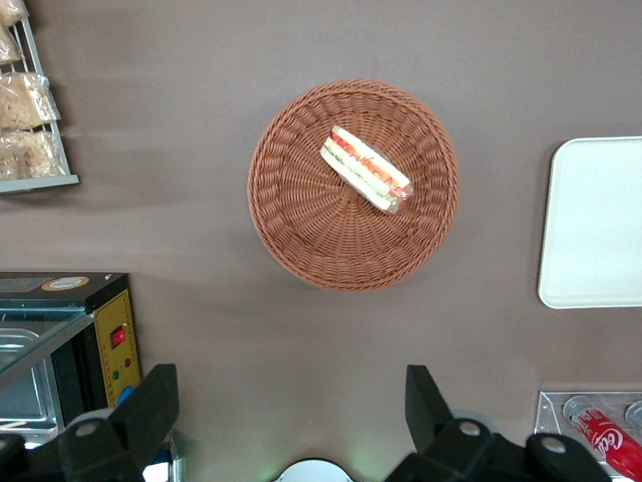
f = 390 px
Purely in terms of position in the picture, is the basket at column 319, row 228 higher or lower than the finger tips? Higher.
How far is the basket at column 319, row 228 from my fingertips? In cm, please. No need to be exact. 44 cm.
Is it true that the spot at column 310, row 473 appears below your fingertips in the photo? Yes.
